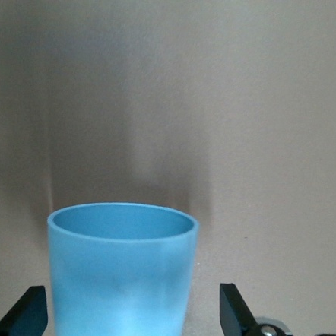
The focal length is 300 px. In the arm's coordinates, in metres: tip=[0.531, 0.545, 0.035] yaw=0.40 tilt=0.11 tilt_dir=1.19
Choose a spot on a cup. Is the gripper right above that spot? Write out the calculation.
Cup: pixel (121, 289)
Where the gripper would land: (133, 290)
Error right in the image ≈ -0.006 m
Error up in the image ≈ 0.017 m
Image right, in the arm's axes = (cos(yaw), sin(yaw)) = (cos(0.40), sin(0.40)) = (0.921, 0.389)
Image up, in the arm's axes = (-sin(yaw), cos(yaw)) = (-0.389, 0.921)
Move = error right * image right + error up * image up = -0.006 * (0.921, 0.389) + 0.017 * (-0.389, 0.921) = (-0.012, 0.013) m
New position = tip + move = (0.531, 0.545) + (-0.012, 0.013) = (0.519, 0.558) m
Length of the move = sqrt((-0.012)^2 + 0.013^2) = 0.018 m
Lined up (within 0.02 m)? 0.018 < 0.02, so yes
